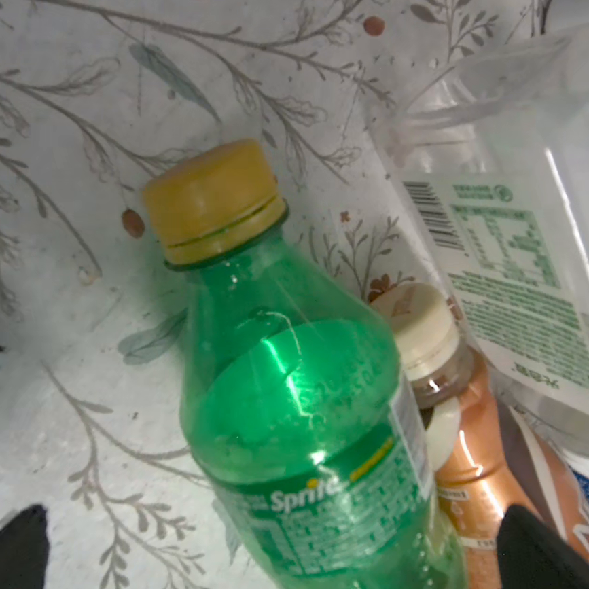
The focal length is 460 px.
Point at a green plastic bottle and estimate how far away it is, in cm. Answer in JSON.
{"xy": [299, 418], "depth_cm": 10.0}
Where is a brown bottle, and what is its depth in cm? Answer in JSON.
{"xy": [498, 466], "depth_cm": 15.1}
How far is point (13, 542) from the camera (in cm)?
8.3
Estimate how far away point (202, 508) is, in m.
0.158
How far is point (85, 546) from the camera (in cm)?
14.4
